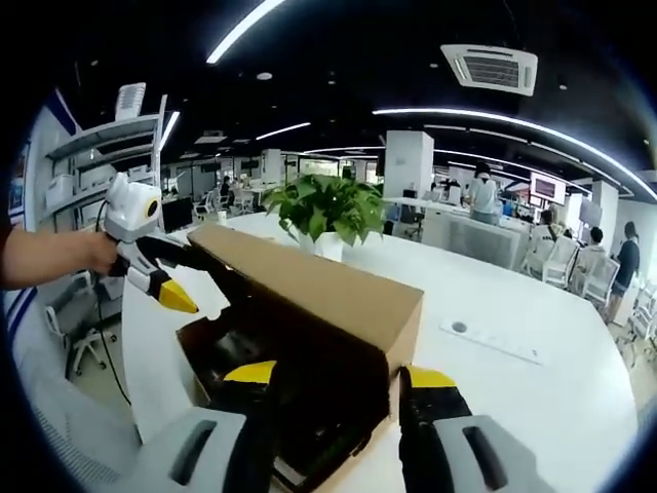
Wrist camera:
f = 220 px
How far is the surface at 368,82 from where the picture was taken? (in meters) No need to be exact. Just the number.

2.63

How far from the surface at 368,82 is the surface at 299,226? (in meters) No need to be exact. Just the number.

3.55

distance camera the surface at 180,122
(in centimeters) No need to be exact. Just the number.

303

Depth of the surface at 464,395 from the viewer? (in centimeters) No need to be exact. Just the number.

26

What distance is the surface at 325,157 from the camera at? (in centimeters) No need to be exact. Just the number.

576

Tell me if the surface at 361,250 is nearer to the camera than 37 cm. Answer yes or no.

no

